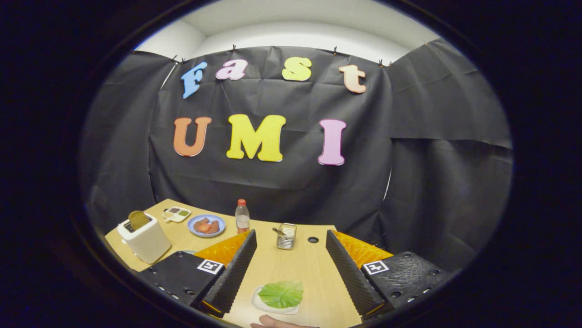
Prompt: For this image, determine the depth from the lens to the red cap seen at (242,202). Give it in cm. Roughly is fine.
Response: ~55 centimeters

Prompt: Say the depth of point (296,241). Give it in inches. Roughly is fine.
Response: ~24 inches

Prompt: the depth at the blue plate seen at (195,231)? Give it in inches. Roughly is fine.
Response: ~20 inches

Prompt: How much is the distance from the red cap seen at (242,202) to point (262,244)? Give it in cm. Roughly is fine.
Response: ~24 centimeters

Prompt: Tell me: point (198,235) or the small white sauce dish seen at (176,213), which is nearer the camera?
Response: point (198,235)

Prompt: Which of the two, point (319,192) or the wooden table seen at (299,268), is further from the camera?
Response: point (319,192)

